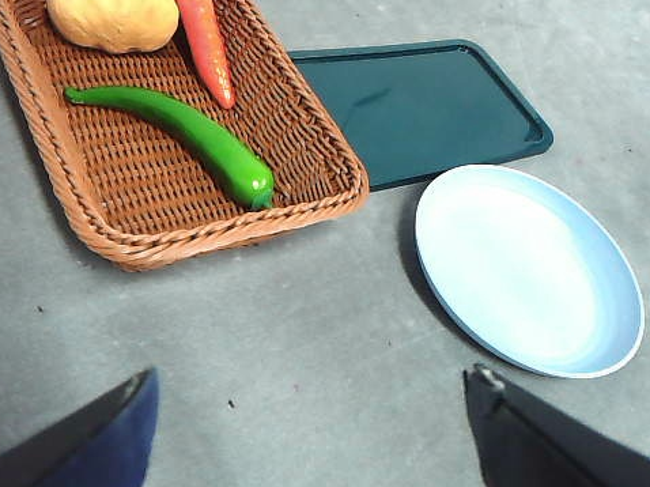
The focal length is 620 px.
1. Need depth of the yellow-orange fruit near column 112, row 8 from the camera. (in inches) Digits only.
17.3
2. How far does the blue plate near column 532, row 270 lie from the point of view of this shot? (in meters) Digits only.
0.518
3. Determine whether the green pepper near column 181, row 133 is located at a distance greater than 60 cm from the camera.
No
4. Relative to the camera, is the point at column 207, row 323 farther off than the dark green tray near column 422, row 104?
No
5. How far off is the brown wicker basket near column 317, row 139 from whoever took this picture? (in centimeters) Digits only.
44.4
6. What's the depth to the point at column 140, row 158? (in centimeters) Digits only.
43.0
